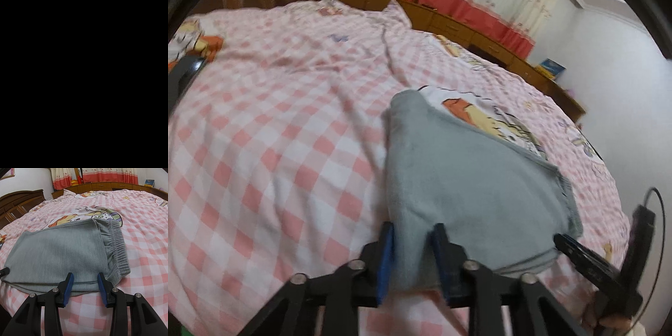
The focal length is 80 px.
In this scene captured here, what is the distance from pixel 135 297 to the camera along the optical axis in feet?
0.188

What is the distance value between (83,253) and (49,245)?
0.255 feet

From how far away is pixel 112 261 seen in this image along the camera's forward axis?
0.363ft

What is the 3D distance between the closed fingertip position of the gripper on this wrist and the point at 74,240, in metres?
0.070

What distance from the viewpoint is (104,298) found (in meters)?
0.071

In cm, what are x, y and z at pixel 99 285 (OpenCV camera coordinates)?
(1.9, 4.3, 9.4)

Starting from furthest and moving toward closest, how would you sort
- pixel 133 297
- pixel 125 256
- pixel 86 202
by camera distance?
1. pixel 86 202
2. pixel 125 256
3. pixel 133 297

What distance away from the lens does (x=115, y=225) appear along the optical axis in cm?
14.6

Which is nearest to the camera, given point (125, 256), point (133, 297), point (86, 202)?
point (133, 297)

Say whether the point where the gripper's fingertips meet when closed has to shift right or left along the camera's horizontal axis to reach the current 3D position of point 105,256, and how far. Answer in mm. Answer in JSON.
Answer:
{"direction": "right", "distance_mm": 26}

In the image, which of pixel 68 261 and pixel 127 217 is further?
pixel 127 217

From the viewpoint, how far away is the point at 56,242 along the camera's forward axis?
153 millimetres

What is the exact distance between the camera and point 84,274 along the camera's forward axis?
0.110m

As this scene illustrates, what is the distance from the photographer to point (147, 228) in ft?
0.563

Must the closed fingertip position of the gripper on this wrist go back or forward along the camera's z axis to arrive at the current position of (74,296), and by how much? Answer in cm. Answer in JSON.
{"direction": "back", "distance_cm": 2.9}

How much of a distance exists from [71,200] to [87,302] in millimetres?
682

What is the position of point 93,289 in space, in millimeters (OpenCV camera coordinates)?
(13, 50, 97)

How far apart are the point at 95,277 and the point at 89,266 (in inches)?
0.69

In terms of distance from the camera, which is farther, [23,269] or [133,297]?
[23,269]

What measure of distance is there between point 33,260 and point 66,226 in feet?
0.367

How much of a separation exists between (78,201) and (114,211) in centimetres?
30.6

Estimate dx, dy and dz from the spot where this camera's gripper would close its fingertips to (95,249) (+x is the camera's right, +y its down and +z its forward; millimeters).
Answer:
(14, -46, 0)

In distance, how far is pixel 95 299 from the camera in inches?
3.51

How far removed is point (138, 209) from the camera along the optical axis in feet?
0.808

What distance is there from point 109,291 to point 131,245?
0.110m

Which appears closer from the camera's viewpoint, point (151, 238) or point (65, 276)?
point (65, 276)

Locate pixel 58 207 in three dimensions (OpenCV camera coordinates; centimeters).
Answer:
(-17.5, -30.4, 46.7)
